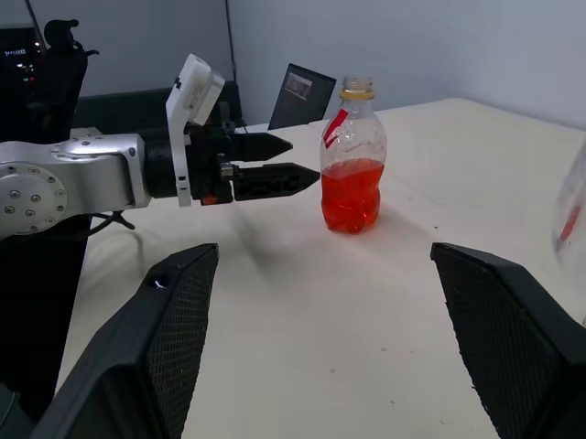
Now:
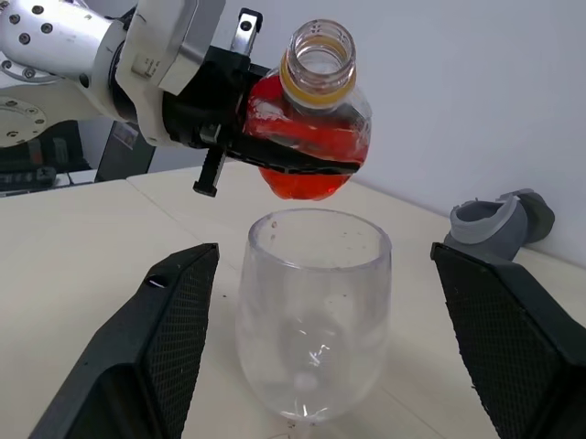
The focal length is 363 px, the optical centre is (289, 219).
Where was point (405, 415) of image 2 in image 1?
out of view
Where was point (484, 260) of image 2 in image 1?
on the gripper
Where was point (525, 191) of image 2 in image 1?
out of view
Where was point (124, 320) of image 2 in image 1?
on the gripper
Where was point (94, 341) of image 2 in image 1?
on the gripper
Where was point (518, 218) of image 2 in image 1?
out of view
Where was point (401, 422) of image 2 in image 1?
out of view
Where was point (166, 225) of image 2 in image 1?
hidden
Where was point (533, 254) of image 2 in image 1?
out of view
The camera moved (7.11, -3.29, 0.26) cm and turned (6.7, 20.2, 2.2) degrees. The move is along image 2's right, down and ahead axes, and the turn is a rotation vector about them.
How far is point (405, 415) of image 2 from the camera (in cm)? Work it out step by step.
Match in image 1: out of view, so can't triangulate
Estimated depth ~ 27.7 cm
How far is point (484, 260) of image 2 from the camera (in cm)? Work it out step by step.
Match in image 1: it moves with the camera, so can't triangulate
Estimated depth ~ 8.1 cm
